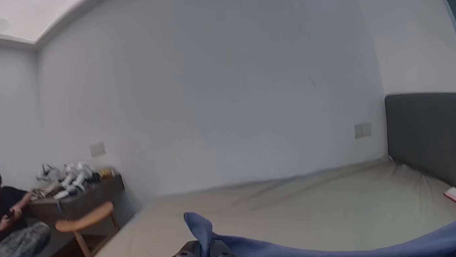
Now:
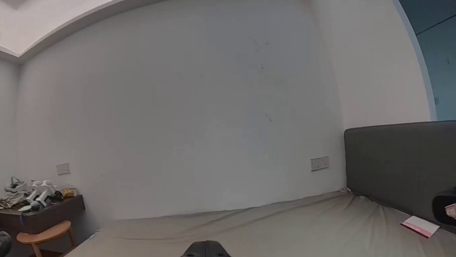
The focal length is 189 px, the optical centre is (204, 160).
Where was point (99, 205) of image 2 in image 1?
[139, 183]
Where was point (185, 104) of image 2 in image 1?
[225, 70]
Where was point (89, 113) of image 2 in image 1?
[120, 89]
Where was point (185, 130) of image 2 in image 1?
[227, 98]
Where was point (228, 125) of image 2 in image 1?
[271, 90]
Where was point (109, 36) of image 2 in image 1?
[132, 9]
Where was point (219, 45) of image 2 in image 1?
[253, 8]
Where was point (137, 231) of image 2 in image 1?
[183, 206]
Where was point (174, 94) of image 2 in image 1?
[212, 61]
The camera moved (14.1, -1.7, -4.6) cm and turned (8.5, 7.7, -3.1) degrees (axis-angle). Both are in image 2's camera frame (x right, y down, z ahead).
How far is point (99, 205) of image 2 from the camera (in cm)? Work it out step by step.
Match in image 1: (139, 183)
Lens distortion: too large to triangulate
Depth by eye ≈ 141.8 cm
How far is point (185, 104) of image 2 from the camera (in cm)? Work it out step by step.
Match in image 1: (225, 70)
Lens distortion: too large to triangulate
Depth by eye ≈ 132.5 cm
